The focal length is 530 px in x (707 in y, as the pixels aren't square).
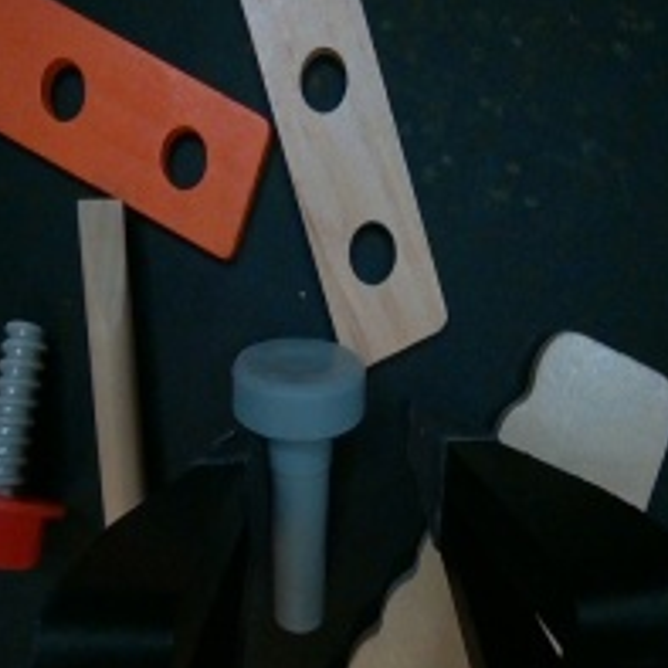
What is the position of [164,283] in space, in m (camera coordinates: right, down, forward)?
(-0.048, -0.011, 0.151)

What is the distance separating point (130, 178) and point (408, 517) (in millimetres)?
105

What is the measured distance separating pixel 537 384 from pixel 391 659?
2.80 inches

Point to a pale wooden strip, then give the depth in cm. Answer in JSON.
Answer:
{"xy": [330, 127], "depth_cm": 14.5}

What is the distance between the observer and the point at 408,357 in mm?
149

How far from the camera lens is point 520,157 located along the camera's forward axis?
0.147m

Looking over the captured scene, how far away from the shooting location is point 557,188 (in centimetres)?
14.7

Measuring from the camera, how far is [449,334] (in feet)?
0.489

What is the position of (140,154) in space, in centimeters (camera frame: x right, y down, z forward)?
(-5.3, -3.7, 14.6)

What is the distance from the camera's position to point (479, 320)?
0.487 ft

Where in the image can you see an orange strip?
[89, 96]

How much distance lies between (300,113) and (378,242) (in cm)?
3.3

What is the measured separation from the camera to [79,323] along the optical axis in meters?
0.152

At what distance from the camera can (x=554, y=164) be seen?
0.147 meters

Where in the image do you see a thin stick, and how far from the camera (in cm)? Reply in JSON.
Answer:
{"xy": [110, 354], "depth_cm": 14.0}

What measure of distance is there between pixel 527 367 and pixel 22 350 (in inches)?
5.45

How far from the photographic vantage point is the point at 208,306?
0.151 meters

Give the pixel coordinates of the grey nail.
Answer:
(293, 469)
